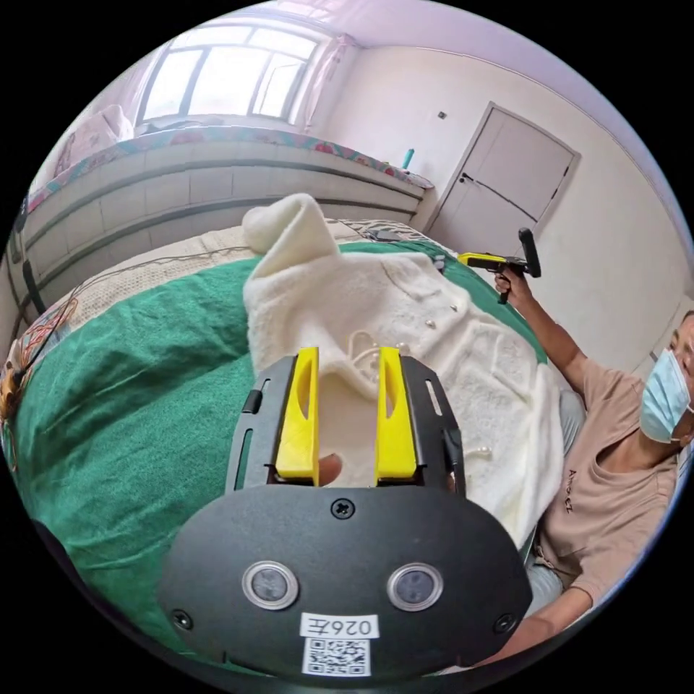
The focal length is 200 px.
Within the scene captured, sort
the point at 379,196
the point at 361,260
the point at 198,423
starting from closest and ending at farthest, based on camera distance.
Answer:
the point at 198,423 < the point at 361,260 < the point at 379,196

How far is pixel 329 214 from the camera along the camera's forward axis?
140.0 cm

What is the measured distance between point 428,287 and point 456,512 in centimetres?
54.4

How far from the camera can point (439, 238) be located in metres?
2.15

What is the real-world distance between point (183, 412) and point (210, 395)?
0.132 feet

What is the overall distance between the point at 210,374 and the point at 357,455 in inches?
8.44

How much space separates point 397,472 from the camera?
0.204ft

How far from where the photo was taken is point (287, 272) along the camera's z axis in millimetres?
293

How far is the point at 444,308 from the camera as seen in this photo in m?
0.47

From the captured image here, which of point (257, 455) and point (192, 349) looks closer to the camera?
point (257, 455)

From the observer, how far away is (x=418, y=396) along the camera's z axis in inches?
3.52

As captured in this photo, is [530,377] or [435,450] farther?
[530,377]

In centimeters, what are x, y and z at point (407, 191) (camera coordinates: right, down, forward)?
(62.0, -176.4, 174.8)

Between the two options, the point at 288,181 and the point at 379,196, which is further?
the point at 379,196

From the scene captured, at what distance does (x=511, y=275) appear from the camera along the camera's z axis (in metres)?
0.36

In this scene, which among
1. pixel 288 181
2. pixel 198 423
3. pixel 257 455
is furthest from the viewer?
pixel 288 181

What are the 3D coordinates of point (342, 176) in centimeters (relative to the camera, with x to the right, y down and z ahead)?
(-6.0, -130.7, 116.9)

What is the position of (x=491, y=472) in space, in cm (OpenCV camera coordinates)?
(23.4, 19.7, 25.3)

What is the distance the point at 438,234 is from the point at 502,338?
89.94 inches

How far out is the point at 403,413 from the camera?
0.08 meters

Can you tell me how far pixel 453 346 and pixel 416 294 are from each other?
0.508 feet

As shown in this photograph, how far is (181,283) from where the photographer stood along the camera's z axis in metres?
0.28

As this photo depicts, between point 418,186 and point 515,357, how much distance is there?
2.36 m
